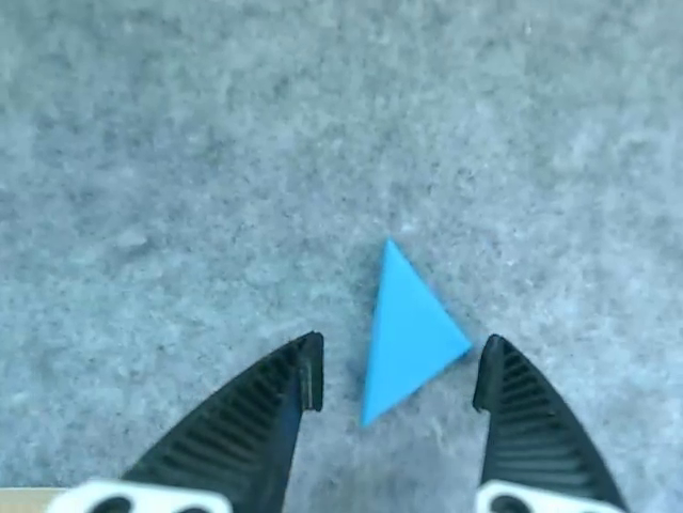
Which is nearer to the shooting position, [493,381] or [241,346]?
[493,381]

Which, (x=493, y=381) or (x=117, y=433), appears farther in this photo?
(x=117, y=433)

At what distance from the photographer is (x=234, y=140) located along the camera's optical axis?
5.03 inches

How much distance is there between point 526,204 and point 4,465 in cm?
16.6

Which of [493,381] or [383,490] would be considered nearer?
[493,381]

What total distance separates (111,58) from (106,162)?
0.028 m

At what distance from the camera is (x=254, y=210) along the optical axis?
0.422 feet

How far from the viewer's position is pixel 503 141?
0.121m

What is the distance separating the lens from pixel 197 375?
0.438 ft

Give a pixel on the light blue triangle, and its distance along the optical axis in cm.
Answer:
(411, 326), 11.7 cm

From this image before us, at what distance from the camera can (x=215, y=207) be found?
130mm

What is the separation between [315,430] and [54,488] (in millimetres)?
79

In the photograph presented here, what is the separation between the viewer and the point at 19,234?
13.5cm

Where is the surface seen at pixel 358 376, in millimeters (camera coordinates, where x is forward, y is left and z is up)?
(129, -1, -32)

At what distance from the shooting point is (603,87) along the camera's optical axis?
118 millimetres

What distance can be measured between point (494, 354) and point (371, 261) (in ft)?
0.125

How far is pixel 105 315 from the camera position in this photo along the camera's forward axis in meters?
0.135

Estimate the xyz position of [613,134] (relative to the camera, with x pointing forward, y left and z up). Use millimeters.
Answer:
(118, -64, 30)
